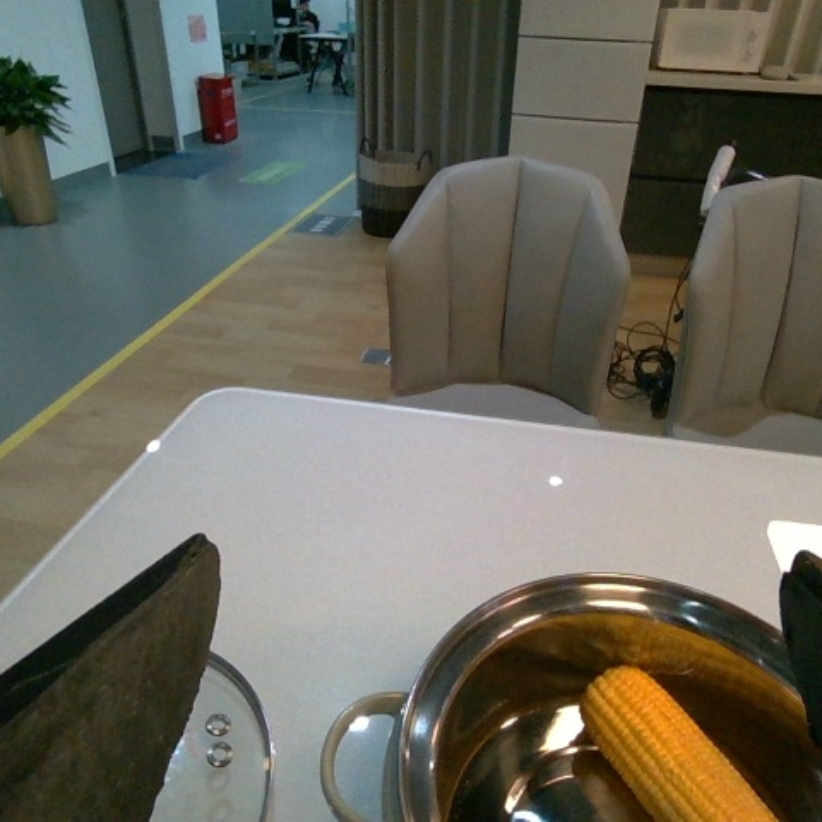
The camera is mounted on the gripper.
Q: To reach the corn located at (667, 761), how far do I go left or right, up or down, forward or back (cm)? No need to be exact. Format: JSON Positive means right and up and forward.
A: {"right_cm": 11, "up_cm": -27, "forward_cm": 14}
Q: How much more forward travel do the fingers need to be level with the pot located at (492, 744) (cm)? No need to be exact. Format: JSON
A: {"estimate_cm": 17}
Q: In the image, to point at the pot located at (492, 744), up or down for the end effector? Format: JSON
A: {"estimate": "down"}
